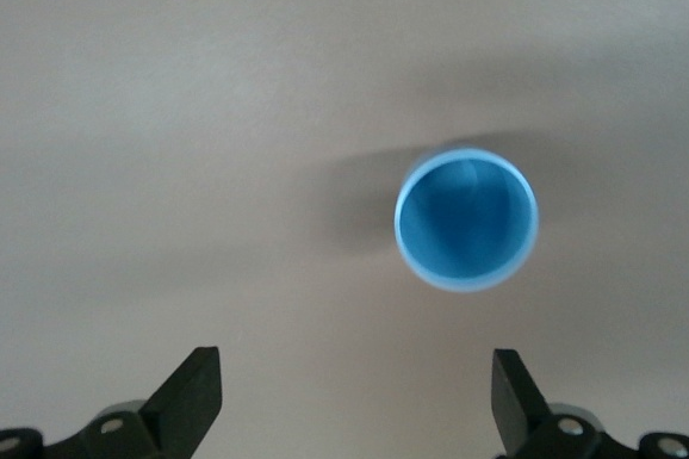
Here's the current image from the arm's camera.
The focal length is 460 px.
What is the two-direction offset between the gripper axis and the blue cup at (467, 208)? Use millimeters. Right: 72 mm, up: 41 mm.
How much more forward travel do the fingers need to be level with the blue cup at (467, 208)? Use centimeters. 18.9 cm.
